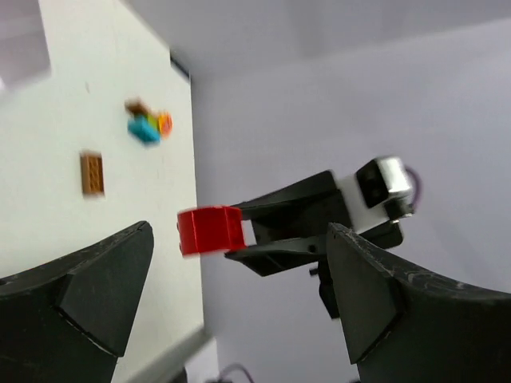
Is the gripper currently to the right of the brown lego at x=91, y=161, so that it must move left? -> Yep.
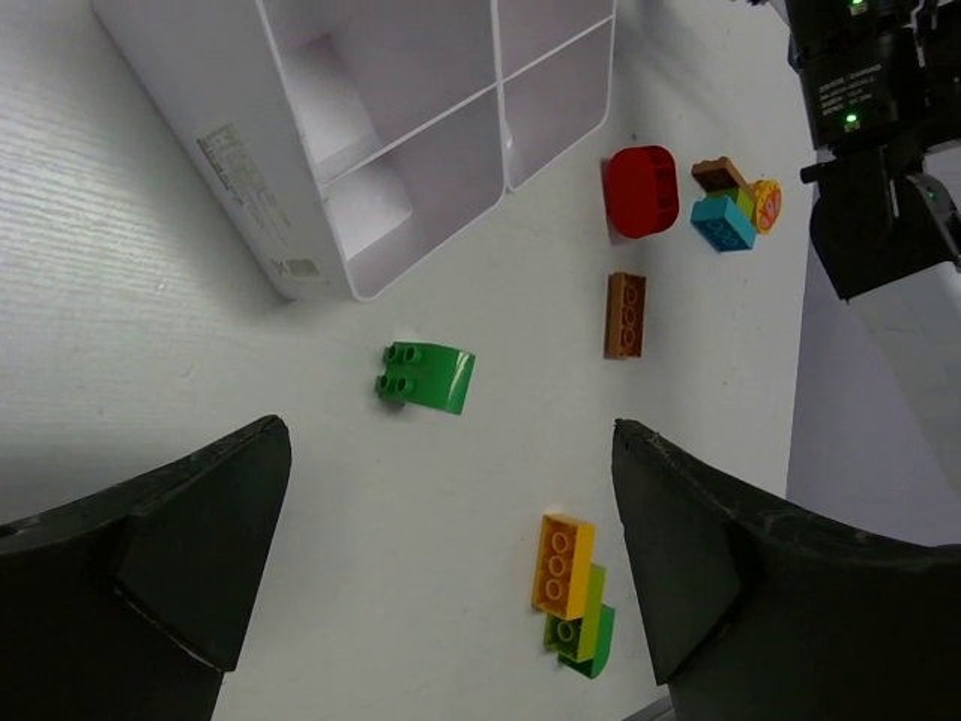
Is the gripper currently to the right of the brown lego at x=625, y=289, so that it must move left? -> Nope.
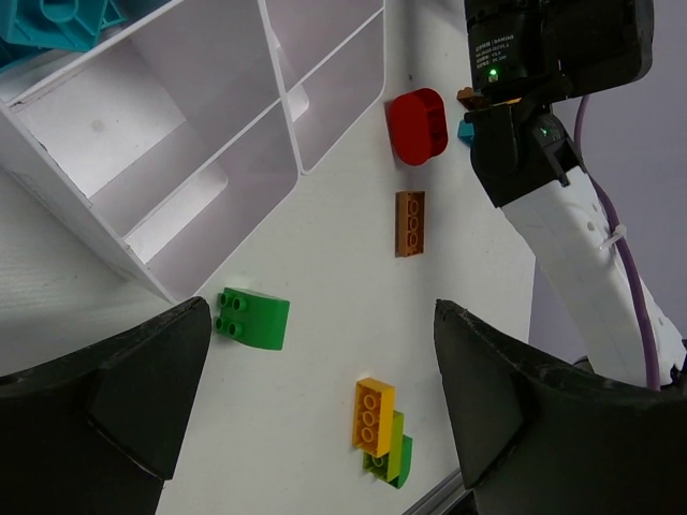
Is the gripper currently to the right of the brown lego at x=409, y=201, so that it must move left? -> Nope.
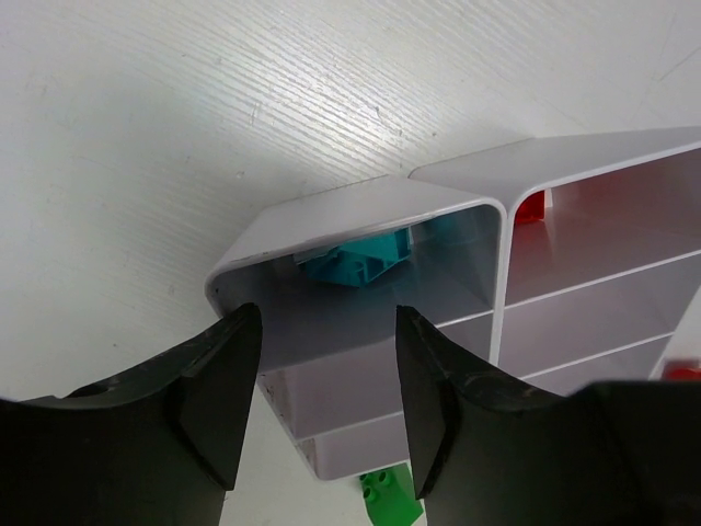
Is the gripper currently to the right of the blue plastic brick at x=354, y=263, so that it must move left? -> Nope.
